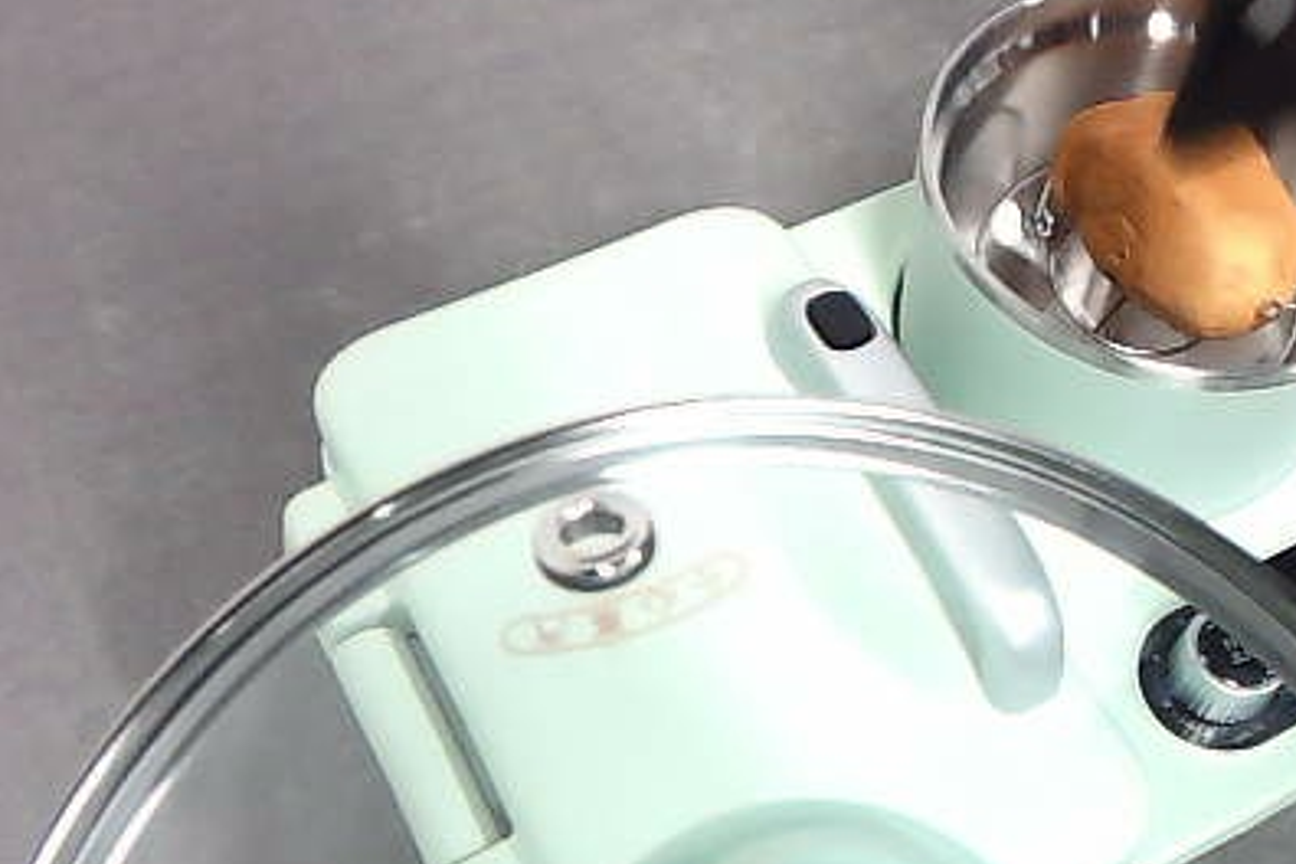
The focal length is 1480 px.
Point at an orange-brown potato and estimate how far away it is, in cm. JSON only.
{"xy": [1189, 224], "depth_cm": 44.3}
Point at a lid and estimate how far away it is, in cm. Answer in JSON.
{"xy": [652, 662], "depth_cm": 41.8}
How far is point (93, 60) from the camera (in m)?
0.619
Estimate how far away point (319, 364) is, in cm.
56.0
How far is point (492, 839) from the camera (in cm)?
40.6
